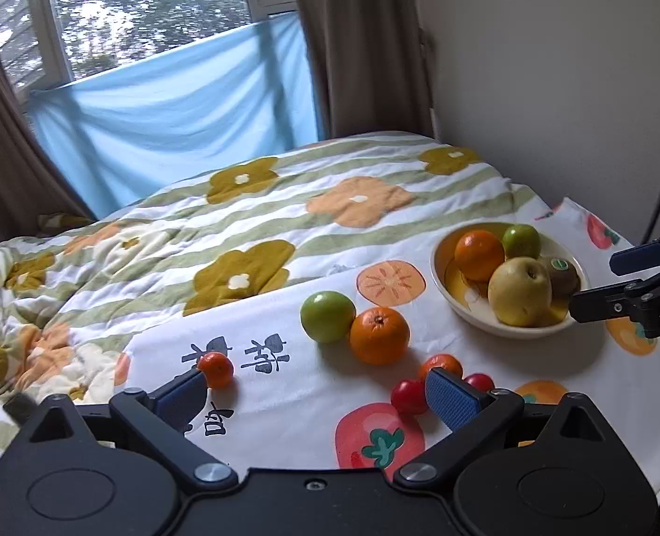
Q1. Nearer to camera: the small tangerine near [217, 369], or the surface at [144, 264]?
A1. The small tangerine near [217, 369].

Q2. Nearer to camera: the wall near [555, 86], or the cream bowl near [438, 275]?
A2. The cream bowl.

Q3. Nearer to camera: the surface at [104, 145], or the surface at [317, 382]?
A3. The surface at [317, 382].

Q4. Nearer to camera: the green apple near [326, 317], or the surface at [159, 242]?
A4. The green apple near [326, 317].

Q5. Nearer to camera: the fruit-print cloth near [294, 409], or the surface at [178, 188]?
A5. The fruit-print cloth near [294, 409].

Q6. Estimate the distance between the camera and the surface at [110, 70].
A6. 112.8 cm.

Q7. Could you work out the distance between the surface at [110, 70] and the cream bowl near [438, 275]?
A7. 158.7 cm.

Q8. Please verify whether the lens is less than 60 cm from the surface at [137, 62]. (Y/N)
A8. N.

